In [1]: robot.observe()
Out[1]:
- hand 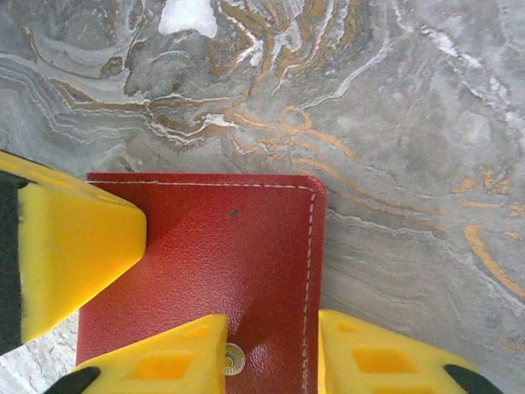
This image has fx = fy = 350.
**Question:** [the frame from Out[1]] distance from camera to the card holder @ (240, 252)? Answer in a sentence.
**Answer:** The card holder @ (240, 252) sits about 9.8 cm away.

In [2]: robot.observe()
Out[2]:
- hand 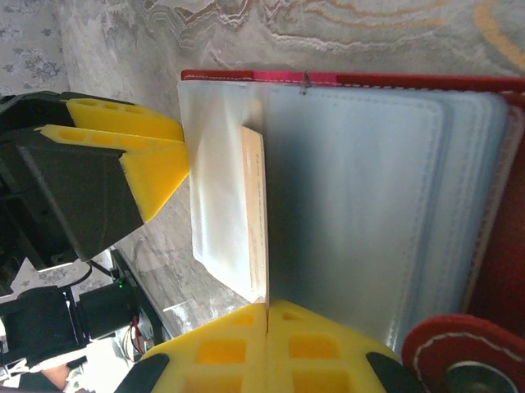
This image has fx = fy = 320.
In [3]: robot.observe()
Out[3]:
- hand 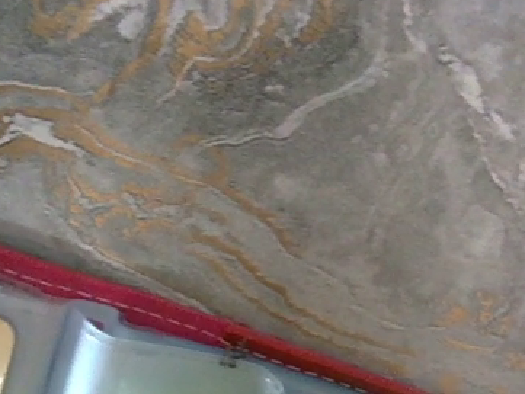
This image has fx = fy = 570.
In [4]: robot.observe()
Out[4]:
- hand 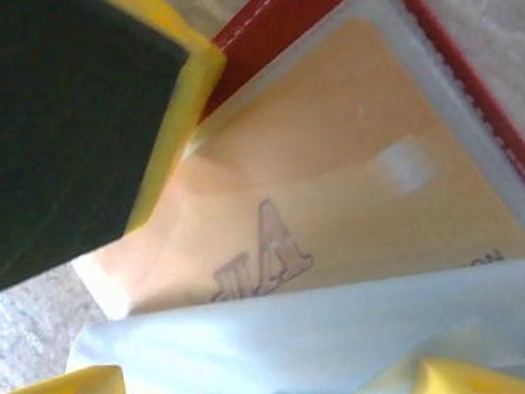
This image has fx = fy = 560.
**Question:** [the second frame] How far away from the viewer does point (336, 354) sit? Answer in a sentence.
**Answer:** The depth is 6.6 cm.

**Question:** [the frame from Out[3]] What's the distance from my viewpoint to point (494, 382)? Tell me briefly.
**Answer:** Looks like 9.5 cm.

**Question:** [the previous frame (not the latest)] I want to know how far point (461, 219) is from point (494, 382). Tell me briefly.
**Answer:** Somewhere around 2.9 cm.

